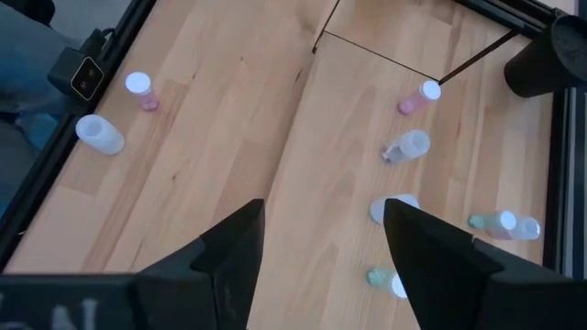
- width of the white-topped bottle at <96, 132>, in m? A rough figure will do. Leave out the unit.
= 0.03
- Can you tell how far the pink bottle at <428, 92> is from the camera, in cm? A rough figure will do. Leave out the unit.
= 38
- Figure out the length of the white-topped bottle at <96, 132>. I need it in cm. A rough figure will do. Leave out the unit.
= 6
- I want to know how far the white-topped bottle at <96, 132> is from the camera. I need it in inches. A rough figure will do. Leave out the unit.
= 13
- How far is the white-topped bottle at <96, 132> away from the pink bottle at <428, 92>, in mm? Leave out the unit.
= 397
